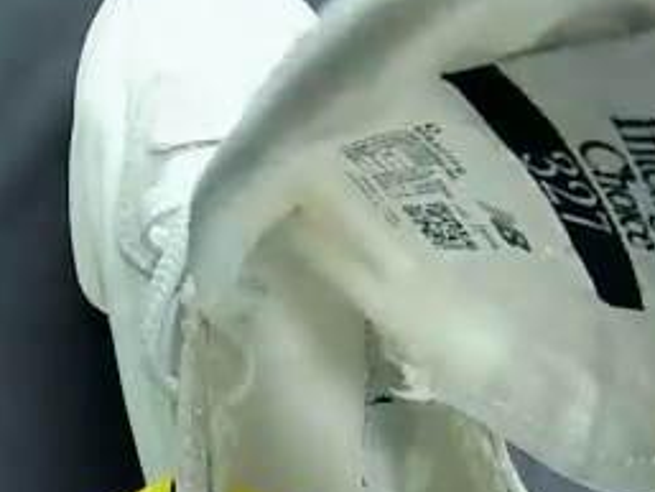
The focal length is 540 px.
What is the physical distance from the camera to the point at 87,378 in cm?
16.2

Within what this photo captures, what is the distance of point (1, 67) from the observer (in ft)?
0.575

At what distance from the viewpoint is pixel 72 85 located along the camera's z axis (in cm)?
18.2

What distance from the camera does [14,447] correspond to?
149 mm

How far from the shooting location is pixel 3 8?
0.593 feet

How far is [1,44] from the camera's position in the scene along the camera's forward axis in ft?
0.581

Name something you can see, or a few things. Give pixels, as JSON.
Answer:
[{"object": "tongue", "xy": [508, 197]}]

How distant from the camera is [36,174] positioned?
171 millimetres

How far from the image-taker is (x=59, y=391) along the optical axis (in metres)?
0.158
